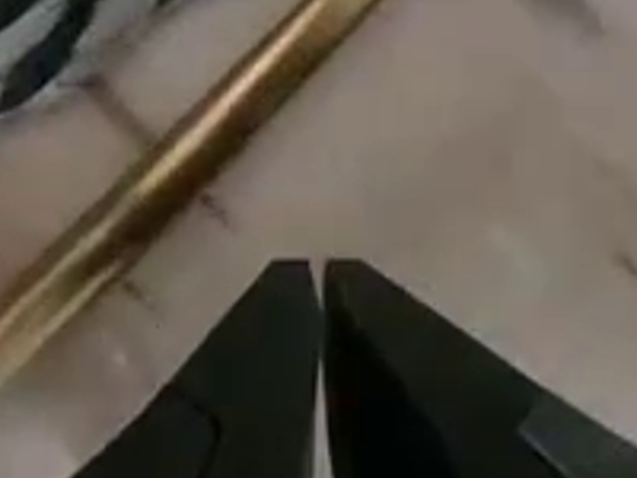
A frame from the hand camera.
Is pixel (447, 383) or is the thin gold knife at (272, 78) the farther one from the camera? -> The thin gold knife at (272, 78)
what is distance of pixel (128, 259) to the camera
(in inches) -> 4.5 inches
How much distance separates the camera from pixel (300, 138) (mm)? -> 112 millimeters
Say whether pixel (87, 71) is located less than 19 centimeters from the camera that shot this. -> Yes
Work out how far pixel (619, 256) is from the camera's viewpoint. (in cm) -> 11.8 centimeters
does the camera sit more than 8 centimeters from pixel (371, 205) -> Yes
